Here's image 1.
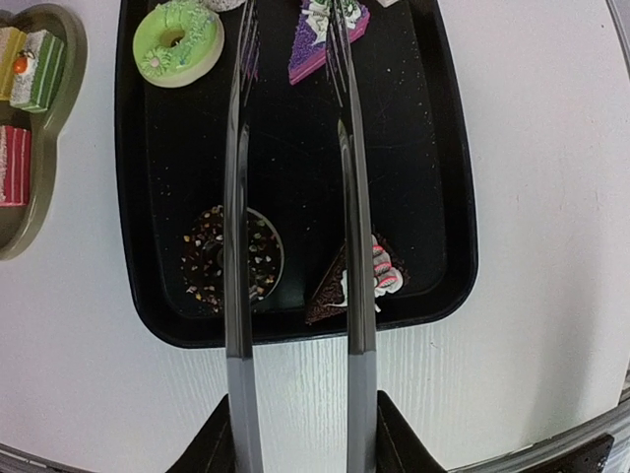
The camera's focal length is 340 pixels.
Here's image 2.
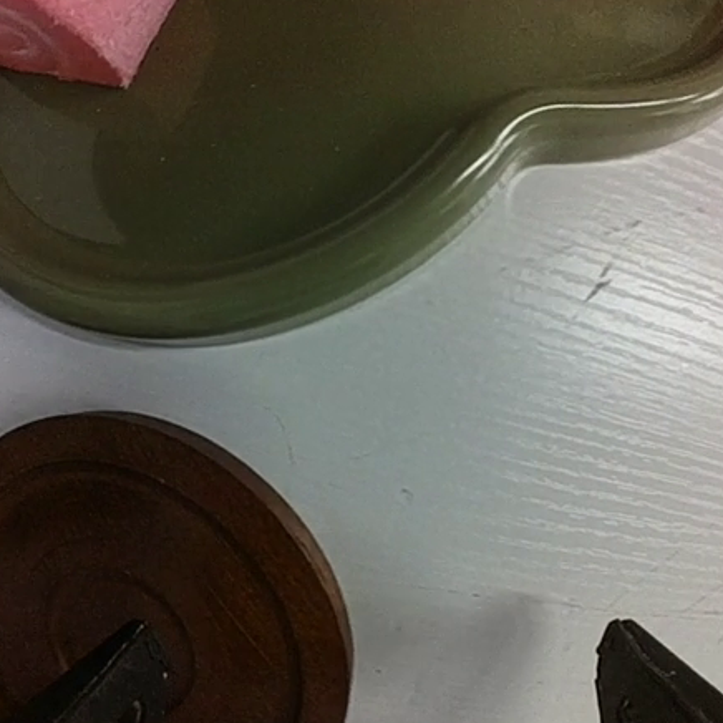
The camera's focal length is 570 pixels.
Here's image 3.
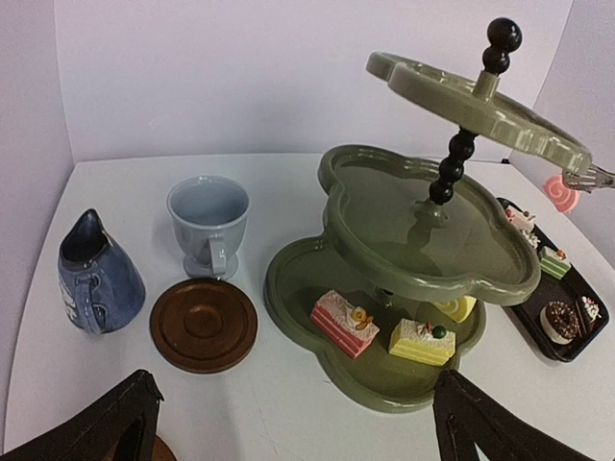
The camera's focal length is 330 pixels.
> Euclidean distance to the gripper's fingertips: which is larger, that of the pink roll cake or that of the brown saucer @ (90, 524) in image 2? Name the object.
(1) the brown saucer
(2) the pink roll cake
2
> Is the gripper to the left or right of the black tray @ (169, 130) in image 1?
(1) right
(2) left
1
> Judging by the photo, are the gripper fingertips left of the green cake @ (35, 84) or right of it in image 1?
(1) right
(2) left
1
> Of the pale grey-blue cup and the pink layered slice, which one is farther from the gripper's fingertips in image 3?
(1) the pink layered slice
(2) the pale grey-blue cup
2
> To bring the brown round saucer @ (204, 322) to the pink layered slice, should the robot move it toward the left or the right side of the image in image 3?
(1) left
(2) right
2
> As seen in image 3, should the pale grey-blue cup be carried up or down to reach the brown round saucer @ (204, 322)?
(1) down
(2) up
1
